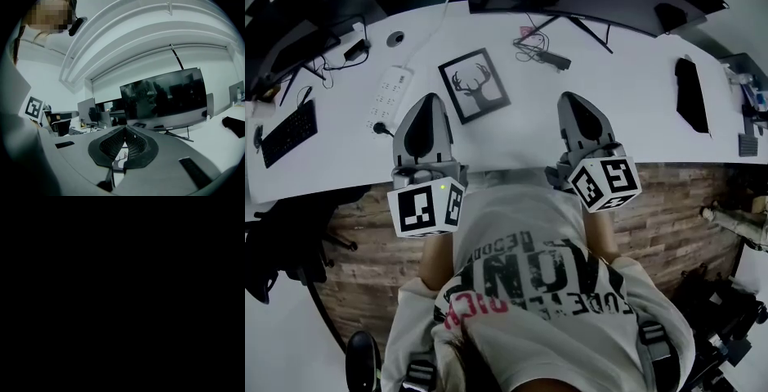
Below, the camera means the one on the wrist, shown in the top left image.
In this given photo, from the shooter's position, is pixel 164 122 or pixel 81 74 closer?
pixel 164 122

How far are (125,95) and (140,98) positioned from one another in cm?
11.3

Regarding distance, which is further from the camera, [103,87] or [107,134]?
[103,87]

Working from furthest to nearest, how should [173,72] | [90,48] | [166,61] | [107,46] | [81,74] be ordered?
[81,74], [90,48], [107,46], [166,61], [173,72]

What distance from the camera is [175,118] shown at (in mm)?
276

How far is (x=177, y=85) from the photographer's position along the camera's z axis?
268 millimetres

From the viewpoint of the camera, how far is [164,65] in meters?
0.626

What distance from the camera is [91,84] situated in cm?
125.8

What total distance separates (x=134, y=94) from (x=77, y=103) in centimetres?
109.7

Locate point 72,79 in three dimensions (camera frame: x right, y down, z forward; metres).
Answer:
(-1.554, -0.540, 1.307)

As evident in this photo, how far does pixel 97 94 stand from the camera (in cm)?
119.2

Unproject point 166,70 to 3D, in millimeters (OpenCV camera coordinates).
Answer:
(549, -357, 620)

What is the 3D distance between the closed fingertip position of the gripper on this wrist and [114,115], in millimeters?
1017

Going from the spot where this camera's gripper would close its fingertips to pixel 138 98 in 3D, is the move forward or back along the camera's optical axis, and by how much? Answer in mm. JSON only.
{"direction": "forward", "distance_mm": 272}

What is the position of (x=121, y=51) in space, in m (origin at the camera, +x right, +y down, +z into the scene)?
(-0.048, -0.665, 0.689)

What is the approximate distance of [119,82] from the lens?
940mm

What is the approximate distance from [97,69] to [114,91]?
54.7 cm

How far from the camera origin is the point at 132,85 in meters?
0.394

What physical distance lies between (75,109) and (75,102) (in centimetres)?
21.3

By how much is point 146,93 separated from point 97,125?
0.671m

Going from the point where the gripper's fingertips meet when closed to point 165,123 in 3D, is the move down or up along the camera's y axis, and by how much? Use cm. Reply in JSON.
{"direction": "down", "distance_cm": 10.9}

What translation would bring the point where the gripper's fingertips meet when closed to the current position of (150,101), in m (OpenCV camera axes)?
(0.165, -0.028, 0.241)

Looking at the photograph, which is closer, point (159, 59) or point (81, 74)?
point (159, 59)

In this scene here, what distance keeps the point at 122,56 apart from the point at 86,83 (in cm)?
97.7

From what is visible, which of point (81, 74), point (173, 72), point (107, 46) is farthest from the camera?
point (81, 74)

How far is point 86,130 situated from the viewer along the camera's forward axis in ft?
2.357

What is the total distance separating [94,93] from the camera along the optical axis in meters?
1.253
